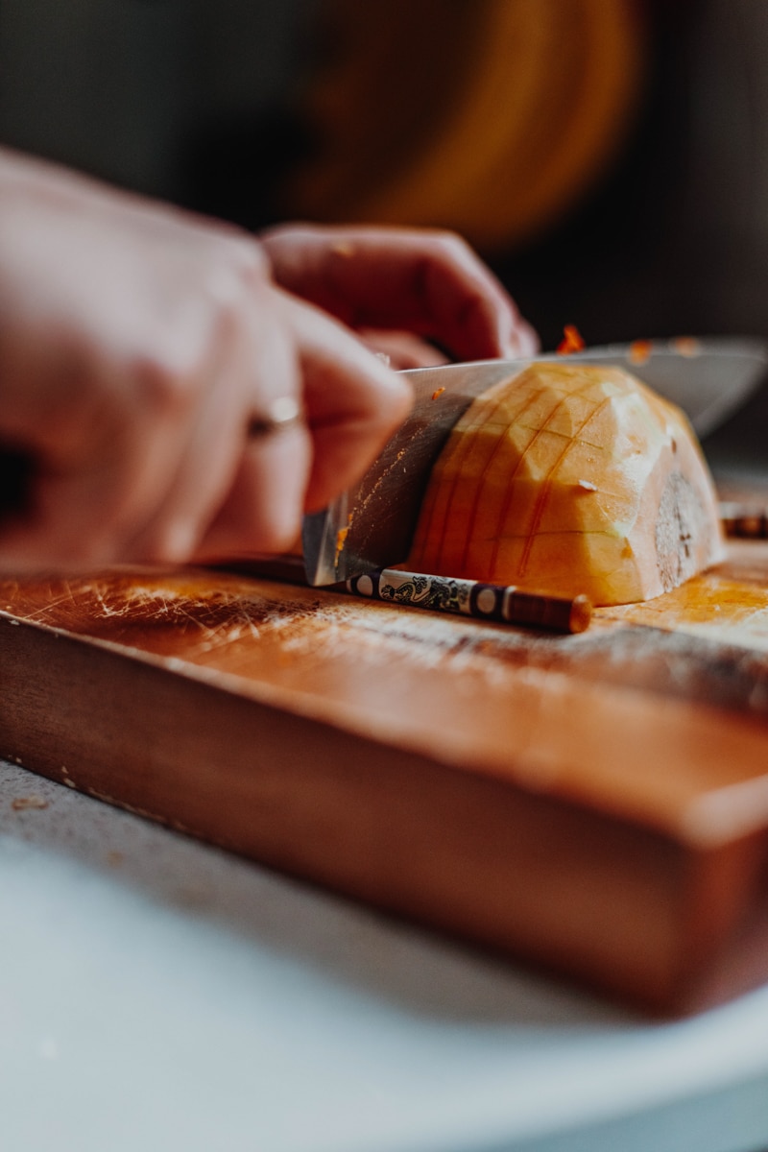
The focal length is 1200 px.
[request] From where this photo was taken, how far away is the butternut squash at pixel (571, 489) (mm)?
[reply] ~366 mm
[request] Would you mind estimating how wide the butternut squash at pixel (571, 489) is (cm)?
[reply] ~9.0 cm
